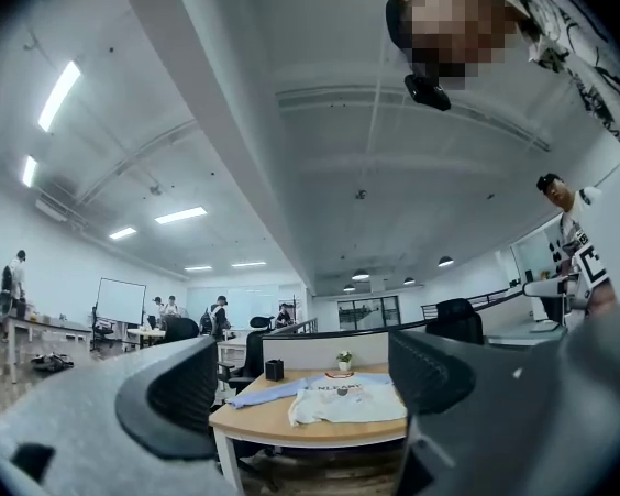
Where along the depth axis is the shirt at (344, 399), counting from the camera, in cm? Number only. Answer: 57.6
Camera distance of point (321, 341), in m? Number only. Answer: 1.168
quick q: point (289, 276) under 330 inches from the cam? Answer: Yes.
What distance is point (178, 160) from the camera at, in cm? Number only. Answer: 223.7
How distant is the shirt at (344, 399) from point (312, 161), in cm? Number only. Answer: 303.3
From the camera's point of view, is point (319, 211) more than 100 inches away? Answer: Yes.
